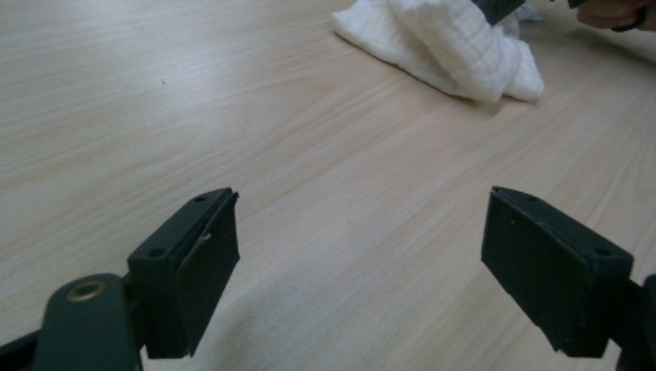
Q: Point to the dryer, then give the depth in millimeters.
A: Not found.
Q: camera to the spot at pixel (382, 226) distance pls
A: 158 millimeters.
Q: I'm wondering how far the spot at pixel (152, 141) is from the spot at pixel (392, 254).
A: 130 millimeters.
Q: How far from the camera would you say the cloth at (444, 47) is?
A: 213 millimeters.
